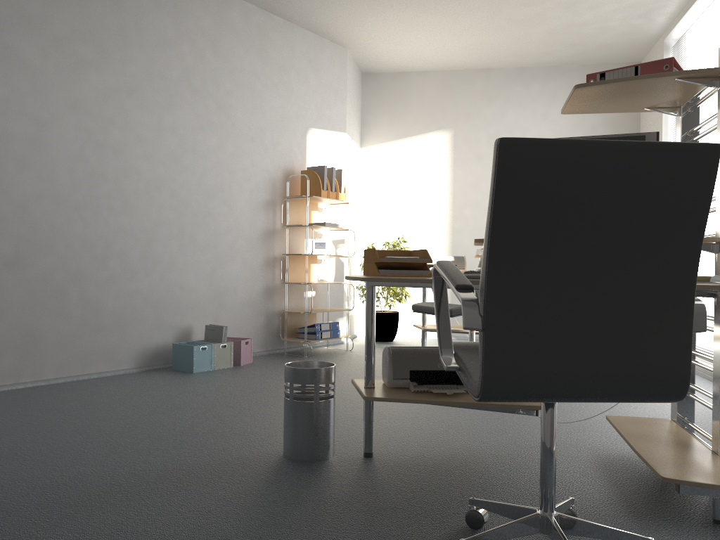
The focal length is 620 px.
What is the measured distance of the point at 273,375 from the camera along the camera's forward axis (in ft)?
14.4

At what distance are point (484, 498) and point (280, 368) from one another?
2799 millimetres

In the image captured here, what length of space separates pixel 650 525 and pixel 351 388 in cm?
228

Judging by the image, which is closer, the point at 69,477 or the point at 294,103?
the point at 69,477

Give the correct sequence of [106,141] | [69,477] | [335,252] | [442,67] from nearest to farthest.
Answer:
1. [69,477]
2. [106,141]
3. [335,252]
4. [442,67]

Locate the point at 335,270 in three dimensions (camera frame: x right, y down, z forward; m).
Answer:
(-0.25, 0.00, 6.22)

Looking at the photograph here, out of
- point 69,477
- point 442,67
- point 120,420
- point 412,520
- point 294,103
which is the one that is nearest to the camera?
point 412,520

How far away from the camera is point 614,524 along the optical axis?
6.17ft

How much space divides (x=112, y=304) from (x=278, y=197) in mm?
1840

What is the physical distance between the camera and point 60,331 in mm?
4021

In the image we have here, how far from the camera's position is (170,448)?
102 inches

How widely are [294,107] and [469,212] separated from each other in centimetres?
232

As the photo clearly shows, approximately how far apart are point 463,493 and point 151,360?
121 inches

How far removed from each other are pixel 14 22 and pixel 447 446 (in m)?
3.51

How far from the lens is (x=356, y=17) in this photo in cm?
554

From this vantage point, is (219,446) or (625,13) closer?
(219,446)

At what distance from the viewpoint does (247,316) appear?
17.4 feet

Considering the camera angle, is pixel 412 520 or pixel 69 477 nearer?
pixel 412 520

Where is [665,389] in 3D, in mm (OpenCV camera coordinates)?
(705, 276, 1438)

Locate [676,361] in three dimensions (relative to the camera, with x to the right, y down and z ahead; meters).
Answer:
(0.73, 0.21, 1.43)

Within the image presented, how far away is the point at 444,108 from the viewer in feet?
22.8

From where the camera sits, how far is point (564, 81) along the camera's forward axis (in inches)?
264

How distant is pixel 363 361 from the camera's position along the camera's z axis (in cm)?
515
